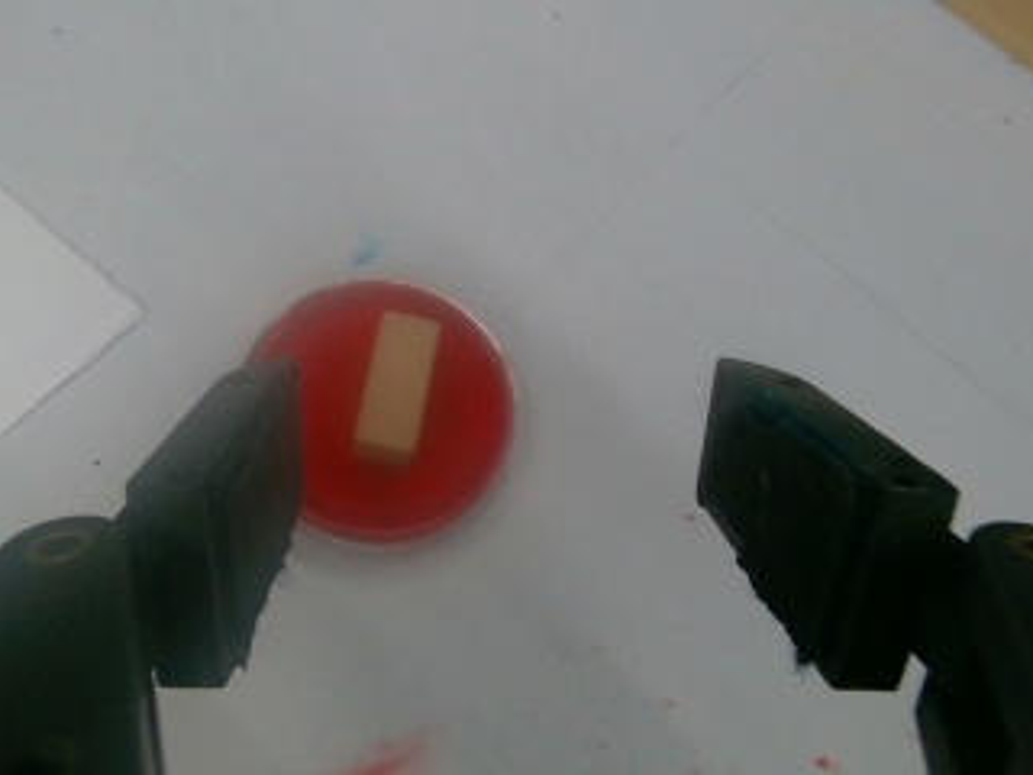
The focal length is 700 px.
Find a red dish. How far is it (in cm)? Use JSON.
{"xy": [476, 389], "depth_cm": 20.2}
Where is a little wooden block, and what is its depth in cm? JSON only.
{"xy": [398, 382], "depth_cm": 17.4}
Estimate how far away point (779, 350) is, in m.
0.237
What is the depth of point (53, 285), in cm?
20.8
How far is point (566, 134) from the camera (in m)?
0.253
